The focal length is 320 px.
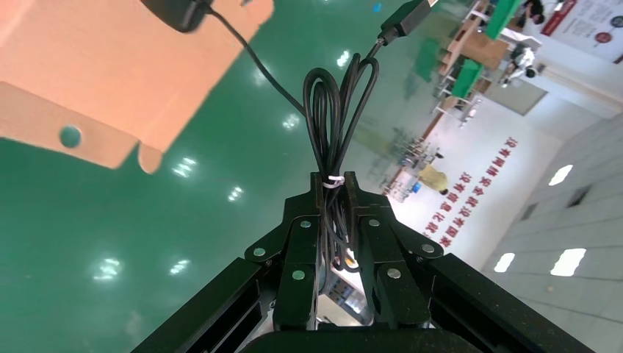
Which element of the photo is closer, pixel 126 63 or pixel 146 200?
pixel 126 63

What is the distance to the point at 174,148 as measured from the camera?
0.525m

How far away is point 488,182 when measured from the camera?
20.872 ft

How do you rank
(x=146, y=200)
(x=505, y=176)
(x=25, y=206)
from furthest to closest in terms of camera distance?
1. (x=505, y=176)
2. (x=146, y=200)
3. (x=25, y=206)

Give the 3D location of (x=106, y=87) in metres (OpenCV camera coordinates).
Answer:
(-0.244, -0.108, 0.373)

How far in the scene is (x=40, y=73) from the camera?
31.0 centimetres

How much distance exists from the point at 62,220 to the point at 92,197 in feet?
0.147

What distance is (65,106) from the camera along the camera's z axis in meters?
0.346

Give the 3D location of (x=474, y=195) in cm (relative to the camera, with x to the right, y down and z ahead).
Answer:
(320.3, 31.6, 633.5)

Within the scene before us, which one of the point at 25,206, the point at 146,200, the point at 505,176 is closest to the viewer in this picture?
the point at 25,206

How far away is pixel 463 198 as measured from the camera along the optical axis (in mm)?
6352

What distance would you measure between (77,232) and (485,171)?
7.044 m

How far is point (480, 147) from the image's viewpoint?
21.211 feet

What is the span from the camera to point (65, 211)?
424 mm

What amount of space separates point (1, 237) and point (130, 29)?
28.9 cm

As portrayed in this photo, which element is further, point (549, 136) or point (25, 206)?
point (549, 136)

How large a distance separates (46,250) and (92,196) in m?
0.091

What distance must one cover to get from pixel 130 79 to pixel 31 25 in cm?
11.0

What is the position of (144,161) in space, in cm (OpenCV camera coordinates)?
(-25.5, -2.8, 48.1)

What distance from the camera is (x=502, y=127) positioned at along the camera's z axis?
6.474 m

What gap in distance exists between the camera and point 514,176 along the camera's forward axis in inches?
249.42

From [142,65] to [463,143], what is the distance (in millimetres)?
6950

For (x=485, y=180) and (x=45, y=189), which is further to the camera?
(x=485, y=180)
